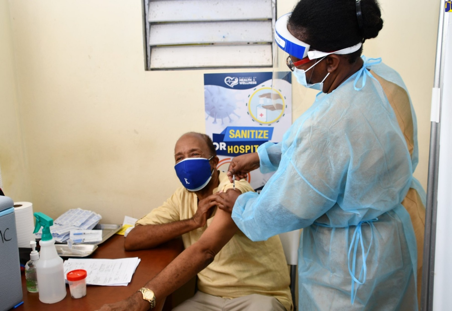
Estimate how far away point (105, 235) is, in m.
2.039
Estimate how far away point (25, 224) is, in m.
1.583
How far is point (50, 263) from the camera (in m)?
1.179
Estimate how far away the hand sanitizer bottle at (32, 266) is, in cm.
127.2
